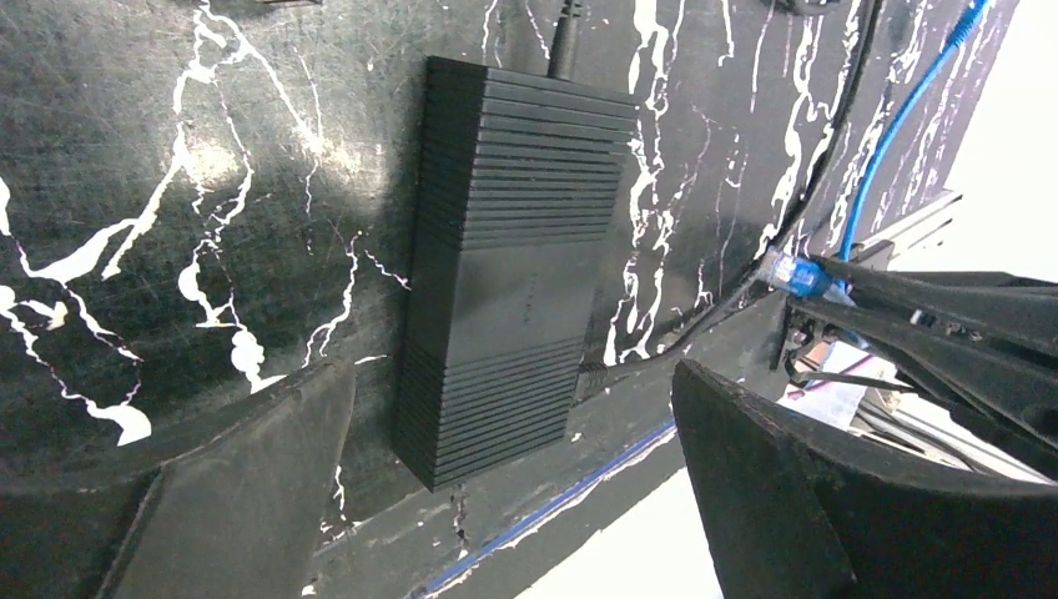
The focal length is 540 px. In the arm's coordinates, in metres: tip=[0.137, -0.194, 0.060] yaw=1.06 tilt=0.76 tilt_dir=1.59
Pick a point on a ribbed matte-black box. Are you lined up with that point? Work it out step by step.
Ribbed matte-black box: at (527, 134)
Spot straight below the gripper: (457, 329)
Gap right in the image ~ 0.028 m
Gap up in the image ~ 0.055 m
Image right, in the arm's axes = (cos(yaw), sin(yaw)) = (cos(1.06), sin(1.06)) = (0.489, 0.872)
Image up, in the arm's axes = (-sin(yaw), cos(yaw)) = (-0.872, 0.489)
Move = gap right * image right + gap up * image up = 0.028 * (0.489, 0.872) + 0.055 * (-0.872, 0.489) = (-0.034, 0.051) m
Goal = tip + move = (0.137, -0.194) + (-0.034, 0.051) = (0.103, -0.143) m
Distance to move = sqrt((-0.034)**2 + 0.051**2) = 0.061 m
Lined up (within 0.02 m)? 0.061 >= 0.02, so no
